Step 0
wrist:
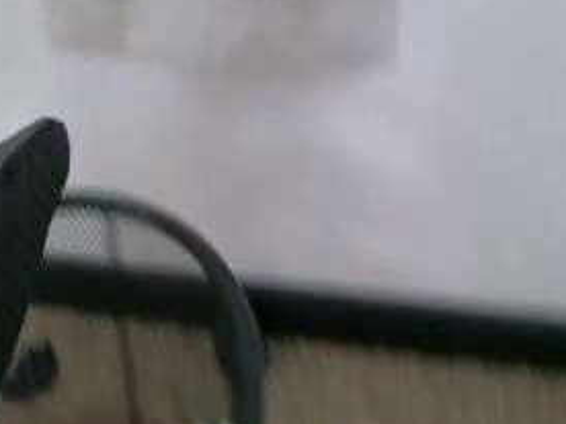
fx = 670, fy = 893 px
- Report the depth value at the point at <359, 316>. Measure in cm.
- 63.0 centimeters
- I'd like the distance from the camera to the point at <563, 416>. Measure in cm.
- 58.9 centimeters
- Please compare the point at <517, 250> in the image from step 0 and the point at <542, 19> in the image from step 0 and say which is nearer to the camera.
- the point at <542, 19> in the image from step 0
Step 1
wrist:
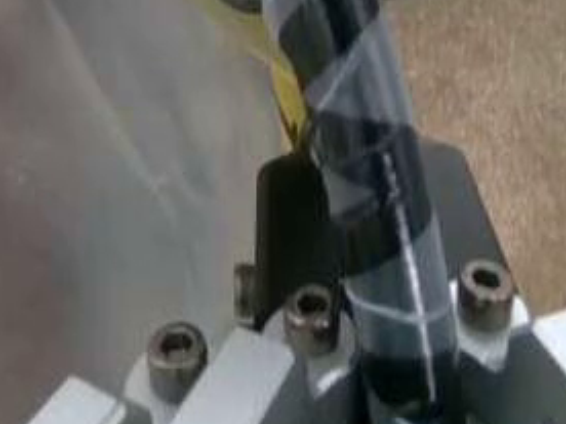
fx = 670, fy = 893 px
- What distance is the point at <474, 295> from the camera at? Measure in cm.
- 9.4 centimeters
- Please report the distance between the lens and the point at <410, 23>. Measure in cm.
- 52.8 centimeters
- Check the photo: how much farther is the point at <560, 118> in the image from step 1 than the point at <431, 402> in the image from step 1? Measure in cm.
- 40.4 centimeters
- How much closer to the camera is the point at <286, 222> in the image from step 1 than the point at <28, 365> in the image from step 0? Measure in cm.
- 53.9 centimeters
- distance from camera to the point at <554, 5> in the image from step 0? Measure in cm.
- 47.5 centimeters
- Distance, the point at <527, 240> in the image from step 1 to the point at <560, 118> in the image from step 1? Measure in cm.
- 8.3 centimeters
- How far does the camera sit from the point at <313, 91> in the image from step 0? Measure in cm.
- 54.1 centimeters
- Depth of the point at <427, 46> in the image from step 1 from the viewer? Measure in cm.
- 51.9 centimeters
